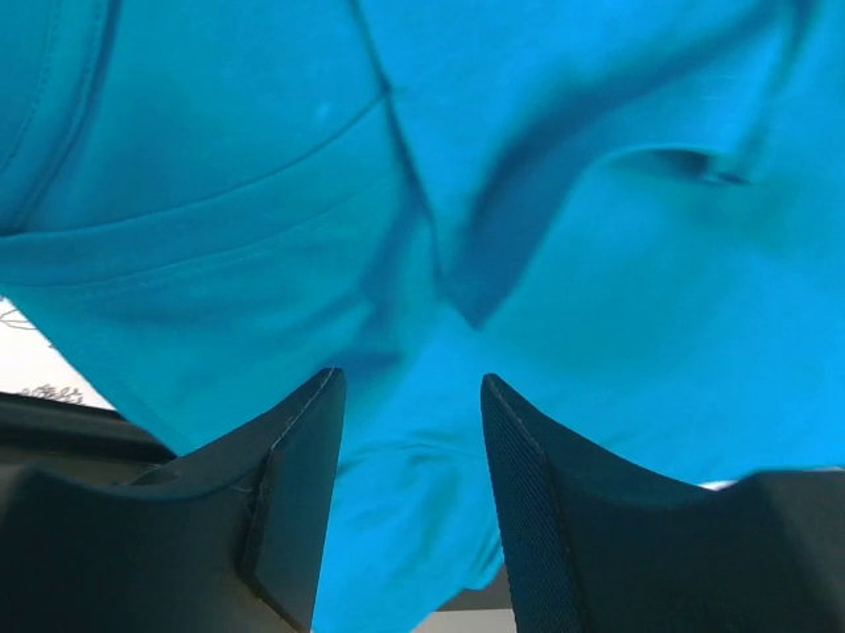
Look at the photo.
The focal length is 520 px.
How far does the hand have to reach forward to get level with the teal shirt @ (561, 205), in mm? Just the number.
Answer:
31
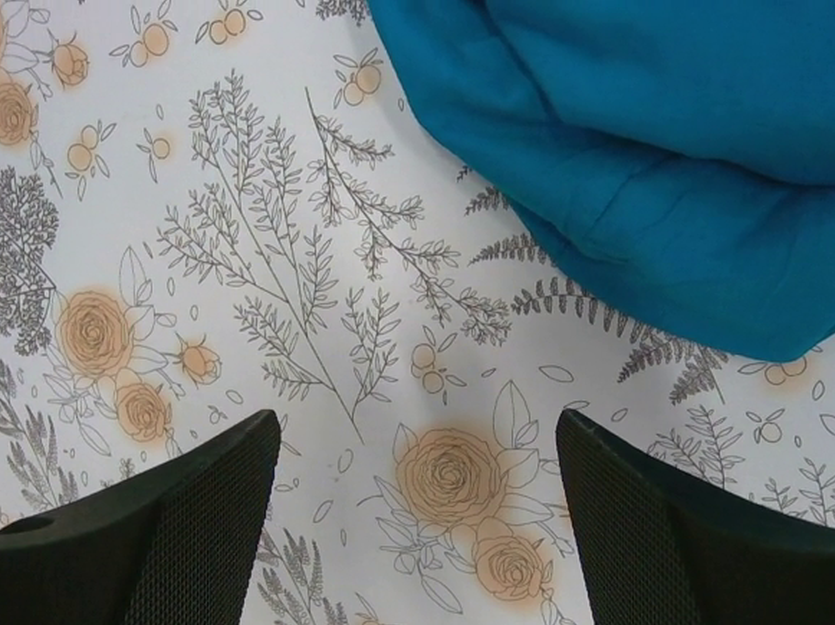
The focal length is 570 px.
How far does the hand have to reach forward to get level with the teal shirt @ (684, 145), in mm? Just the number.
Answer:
53
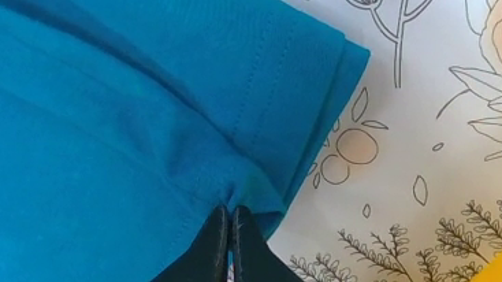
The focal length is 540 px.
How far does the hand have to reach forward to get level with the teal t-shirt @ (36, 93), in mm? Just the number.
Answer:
41
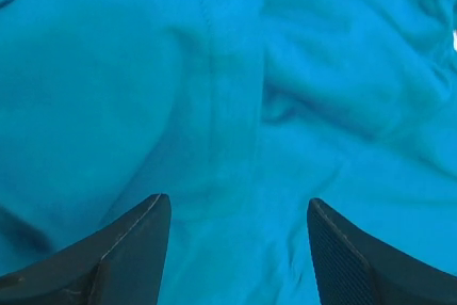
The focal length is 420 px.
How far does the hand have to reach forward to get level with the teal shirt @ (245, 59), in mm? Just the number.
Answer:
50
